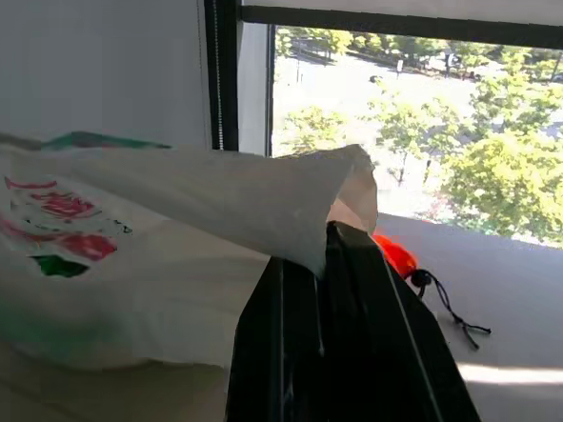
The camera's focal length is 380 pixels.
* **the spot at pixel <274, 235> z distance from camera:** 0.081 meters.
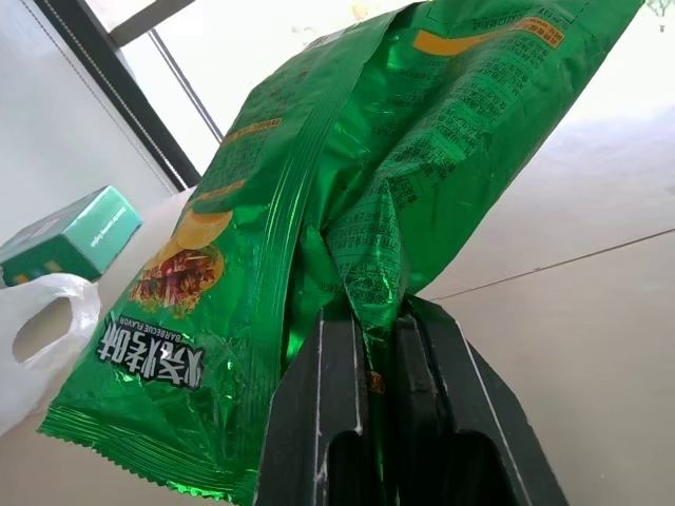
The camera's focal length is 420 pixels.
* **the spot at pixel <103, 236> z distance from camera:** 0.542 meters.
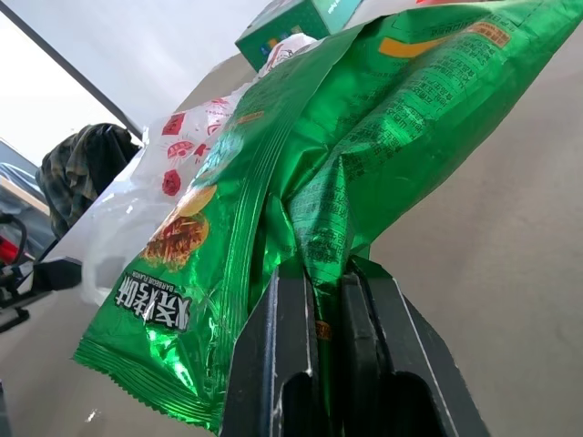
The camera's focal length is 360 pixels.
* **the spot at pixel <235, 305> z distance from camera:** 0.101 meters.
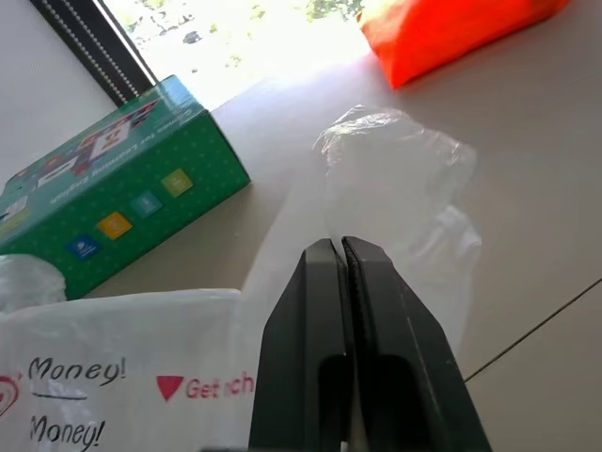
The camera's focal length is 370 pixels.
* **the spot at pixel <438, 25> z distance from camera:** 0.299 meters.
